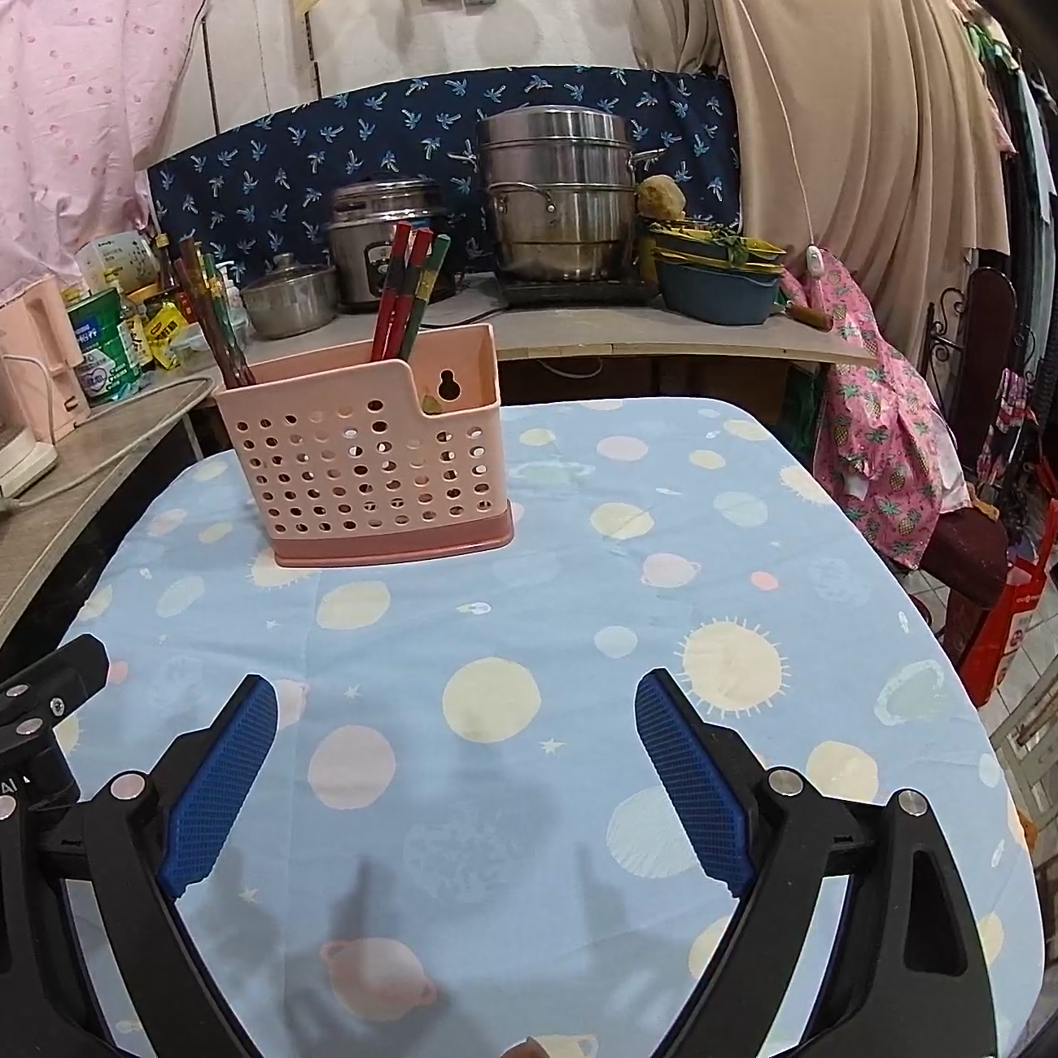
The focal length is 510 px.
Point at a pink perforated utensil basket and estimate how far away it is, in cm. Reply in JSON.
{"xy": [353, 475], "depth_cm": 32.6}
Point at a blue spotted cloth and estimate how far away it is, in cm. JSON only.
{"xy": [253, 192], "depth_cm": 92.7}
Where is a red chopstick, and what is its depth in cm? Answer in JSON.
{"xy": [394, 277], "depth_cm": 24.7}
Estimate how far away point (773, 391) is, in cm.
76.2
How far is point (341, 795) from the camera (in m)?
0.23
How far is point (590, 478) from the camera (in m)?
0.41
